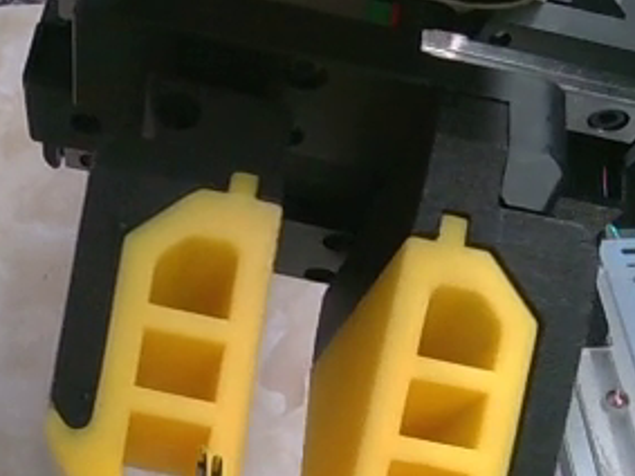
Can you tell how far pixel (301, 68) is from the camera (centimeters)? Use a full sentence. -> From the lens, pixel (301, 68) is about 12.5 centimeters away.
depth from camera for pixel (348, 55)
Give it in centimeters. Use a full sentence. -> Measured from the camera, pixel (348, 55) is 12.4 centimeters away.
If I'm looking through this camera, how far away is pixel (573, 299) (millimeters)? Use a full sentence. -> Pixel (573, 299) lies at roughly 124 millimeters from the camera.
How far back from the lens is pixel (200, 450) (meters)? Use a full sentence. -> Pixel (200, 450) appears at a camera distance of 0.116 meters.
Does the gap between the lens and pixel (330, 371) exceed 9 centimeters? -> Yes
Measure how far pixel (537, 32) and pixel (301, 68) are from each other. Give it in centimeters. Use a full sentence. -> The distance of pixel (537, 32) from pixel (301, 68) is about 3.7 centimeters.
